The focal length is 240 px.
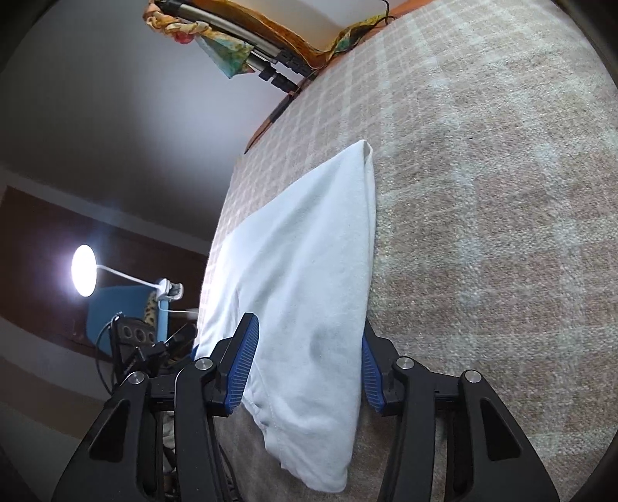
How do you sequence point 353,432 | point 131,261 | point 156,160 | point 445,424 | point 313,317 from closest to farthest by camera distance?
point 445,424 → point 353,432 → point 313,317 → point 156,160 → point 131,261

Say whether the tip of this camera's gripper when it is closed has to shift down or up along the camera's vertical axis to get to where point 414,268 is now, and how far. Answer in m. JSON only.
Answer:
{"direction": "up", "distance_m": 0.031}

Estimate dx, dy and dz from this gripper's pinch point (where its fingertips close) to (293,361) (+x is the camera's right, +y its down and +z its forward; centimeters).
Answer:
(-0.6, 2.7, 0.4)

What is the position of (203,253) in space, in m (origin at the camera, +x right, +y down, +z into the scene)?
(-0.729, -0.023, 1.650)

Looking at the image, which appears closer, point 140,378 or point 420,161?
point 140,378

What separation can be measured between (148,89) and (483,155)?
661 millimetres

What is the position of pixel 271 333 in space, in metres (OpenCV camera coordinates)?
(-0.021, 0.054, 0.156)

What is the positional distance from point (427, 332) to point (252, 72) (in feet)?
1.460

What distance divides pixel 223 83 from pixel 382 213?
0.485 m

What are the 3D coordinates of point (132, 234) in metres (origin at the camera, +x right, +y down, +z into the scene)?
(-1.195, -0.150, 1.341)

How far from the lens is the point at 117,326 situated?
0.233 meters

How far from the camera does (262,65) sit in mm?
300

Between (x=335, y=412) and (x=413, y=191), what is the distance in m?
0.122

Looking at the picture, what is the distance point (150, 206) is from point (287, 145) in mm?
1179

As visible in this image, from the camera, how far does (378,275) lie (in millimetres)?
116

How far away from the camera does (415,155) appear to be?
0.373 feet

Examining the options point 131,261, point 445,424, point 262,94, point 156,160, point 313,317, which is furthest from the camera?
point 131,261

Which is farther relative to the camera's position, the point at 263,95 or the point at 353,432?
the point at 263,95

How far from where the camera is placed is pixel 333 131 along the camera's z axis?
196 millimetres

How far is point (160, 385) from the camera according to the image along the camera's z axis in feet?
0.211

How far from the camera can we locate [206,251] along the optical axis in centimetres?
165.4

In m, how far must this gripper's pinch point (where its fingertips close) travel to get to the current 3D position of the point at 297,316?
0.012

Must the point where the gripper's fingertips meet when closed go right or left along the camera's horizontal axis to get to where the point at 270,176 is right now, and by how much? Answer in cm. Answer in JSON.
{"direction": "left", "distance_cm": 4.3}

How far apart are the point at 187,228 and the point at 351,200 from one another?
58.45 inches

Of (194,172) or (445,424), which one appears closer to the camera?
(445,424)

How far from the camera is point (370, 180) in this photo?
0.451ft

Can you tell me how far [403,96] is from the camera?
0.131m
